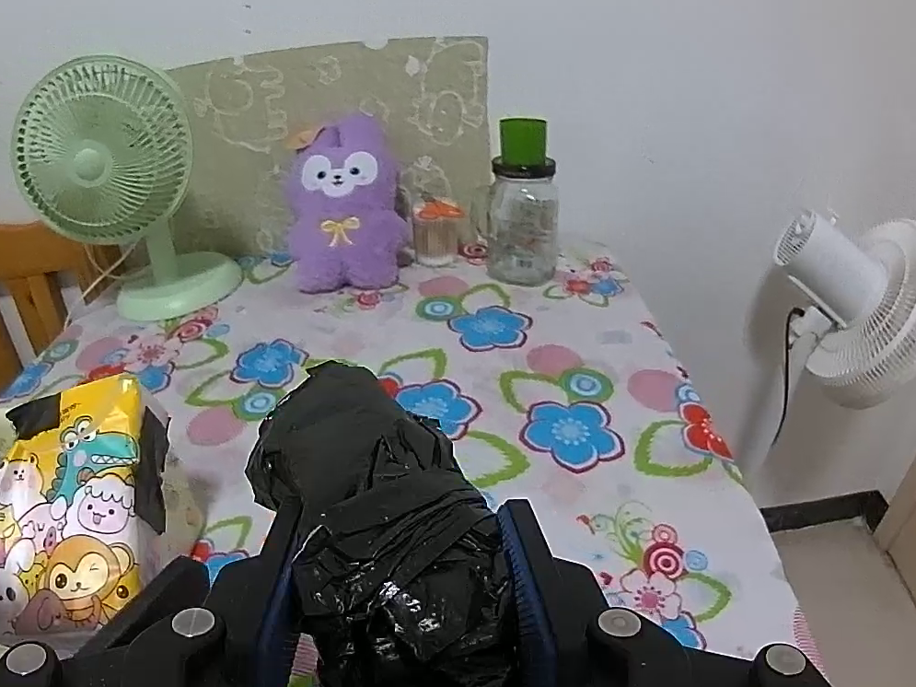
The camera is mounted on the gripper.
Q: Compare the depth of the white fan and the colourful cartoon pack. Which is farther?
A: white fan
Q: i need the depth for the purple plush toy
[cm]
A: 62.9
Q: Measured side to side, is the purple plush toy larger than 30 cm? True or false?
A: false
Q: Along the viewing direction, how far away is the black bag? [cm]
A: 9.3
